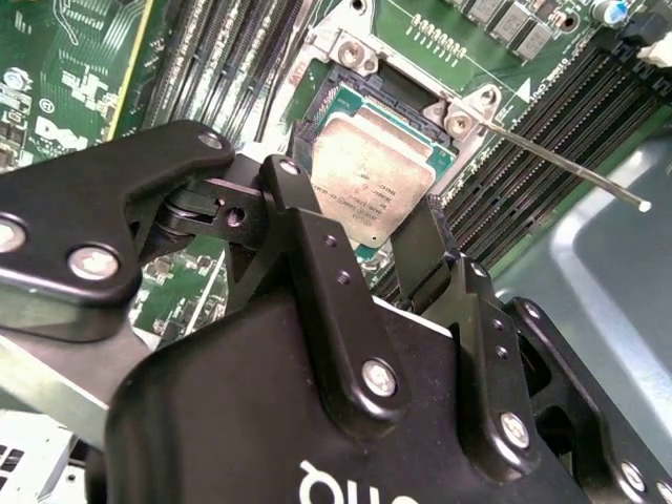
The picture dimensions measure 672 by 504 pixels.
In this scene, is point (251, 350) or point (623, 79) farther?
point (623, 79)

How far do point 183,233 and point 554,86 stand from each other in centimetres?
13.9

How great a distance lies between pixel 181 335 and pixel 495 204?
0.174 metres

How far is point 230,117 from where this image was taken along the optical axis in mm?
156

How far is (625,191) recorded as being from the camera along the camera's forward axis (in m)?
0.095

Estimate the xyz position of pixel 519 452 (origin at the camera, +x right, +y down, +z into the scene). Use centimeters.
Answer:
(3.1, 3.4, 6.9)

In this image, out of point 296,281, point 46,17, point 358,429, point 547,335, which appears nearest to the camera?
point 358,429

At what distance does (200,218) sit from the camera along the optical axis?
0.105 meters

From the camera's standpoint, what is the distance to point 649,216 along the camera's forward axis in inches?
6.08

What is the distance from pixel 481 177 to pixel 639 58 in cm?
6.3

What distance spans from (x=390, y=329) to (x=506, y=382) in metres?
0.026

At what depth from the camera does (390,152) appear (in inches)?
5.63

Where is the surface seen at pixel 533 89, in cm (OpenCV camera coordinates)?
(7.3, -5.9, 15.1)

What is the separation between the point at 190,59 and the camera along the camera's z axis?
0.143 meters

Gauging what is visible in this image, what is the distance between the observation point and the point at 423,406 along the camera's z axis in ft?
0.246

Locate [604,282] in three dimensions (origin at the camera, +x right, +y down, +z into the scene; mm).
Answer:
(104, 12, 158)

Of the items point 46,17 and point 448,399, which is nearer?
point 448,399

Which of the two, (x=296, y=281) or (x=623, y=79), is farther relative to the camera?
(x=623, y=79)

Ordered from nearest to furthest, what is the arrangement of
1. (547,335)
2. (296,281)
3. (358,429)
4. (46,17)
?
(358,429), (296,281), (547,335), (46,17)

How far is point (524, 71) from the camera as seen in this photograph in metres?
0.148

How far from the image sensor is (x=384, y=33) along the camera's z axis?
0.141m

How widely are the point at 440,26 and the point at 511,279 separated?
116mm

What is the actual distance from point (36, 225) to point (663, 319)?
0.170 m
